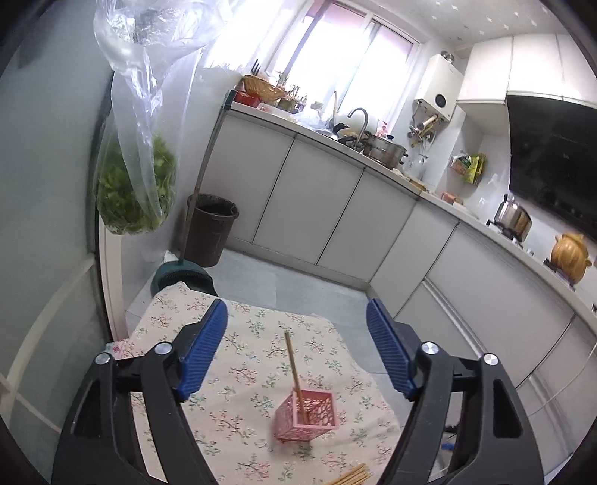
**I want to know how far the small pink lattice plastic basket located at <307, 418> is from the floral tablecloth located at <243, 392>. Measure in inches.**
5.2 in

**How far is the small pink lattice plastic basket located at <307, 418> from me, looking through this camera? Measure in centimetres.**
34.4 cm

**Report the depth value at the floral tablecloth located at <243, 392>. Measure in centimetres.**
36.3 cm

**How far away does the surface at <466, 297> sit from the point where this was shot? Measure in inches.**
29.1 in

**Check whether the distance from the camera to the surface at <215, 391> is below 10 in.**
No

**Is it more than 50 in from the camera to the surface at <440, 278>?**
No

